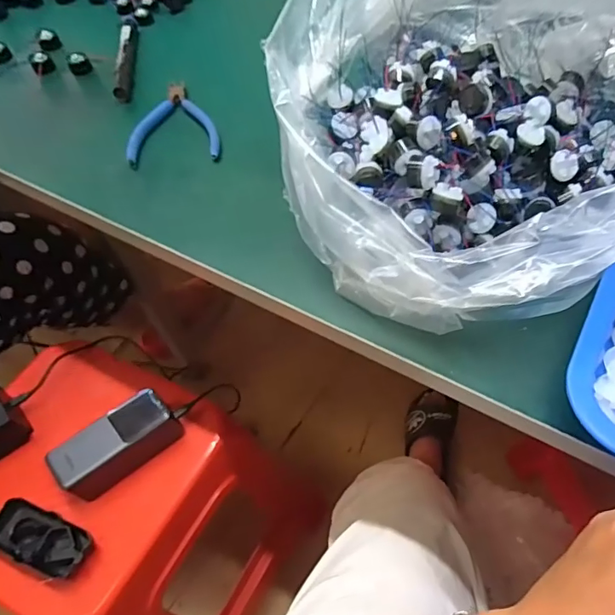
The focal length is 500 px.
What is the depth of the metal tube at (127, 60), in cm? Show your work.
Edges: (130, 17), (122, 104)
Physical size across the line of sight ~ 8.8 cm
Apparent size = sqrt((130 - 122)**2 + (104 - 17)**2) = 87 px
Depth = focal length * physical size / apparent size = 500 * 8.8 / 87 = 50.6 cm
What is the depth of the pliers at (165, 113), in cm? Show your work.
Edges: (126, 143), (221, 143)
Physical size across the line of sight ~ 8.7 cm
Apparent size = 221 - 126 = 95 px
Depth = focal length * physical size / apparent size = 500 * 8.7 / 95 = 45.8 cm
